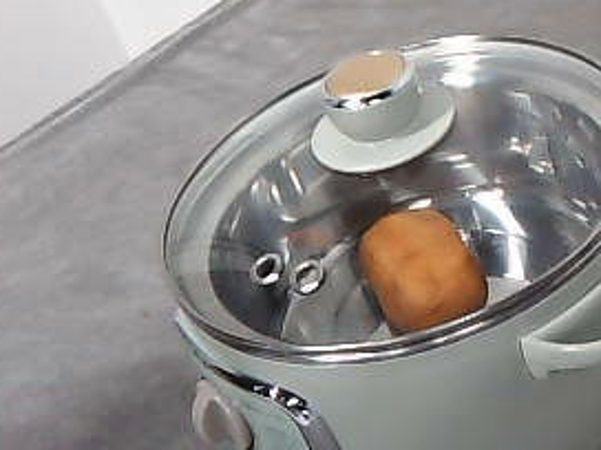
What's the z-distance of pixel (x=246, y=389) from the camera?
446 mm.
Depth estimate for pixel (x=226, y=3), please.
It's 1080 mm away.
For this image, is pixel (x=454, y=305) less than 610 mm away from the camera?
yes
